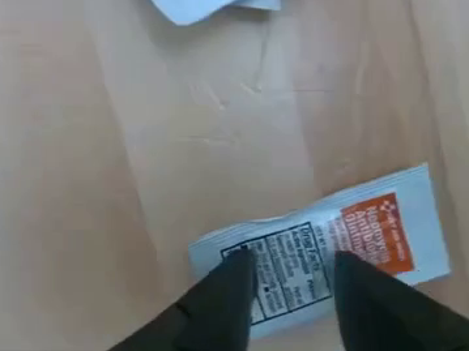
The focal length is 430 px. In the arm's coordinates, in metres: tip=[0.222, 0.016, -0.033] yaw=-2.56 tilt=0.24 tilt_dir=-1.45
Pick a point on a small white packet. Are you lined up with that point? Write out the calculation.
Small white packet: pixel (376, 219)
Spot straight below the gripper: (292, 264)
Offset right in the image: about 0.017 m
Offset up in the image: about 0.013 m
Image right, in the arm's axes = (cos(yaw), sin(yaw)) = (cos(-2.56), sin(-2.56)) = (-0.836, -0.549)
Image up, in the arm's axes = (-sin(yaw), cos(yaw)) = (0.549, -0.836)
Move = offset right * image right + offset up * image up = 0.017 * (-0.836, -0.549) + 0.013 * (0.549, -0.836) = (-0.007, -0.020) m
New position = tip + move = (0.222, 0.016) + (-0.007, -0.020) = (0.215, -0.004) m
Length of the move = sqrt((-0.007)^2 + (-0.020)^2) = 0.021 m
Lined up (within 0.02 m)? 0.021 >= 0.02, so no
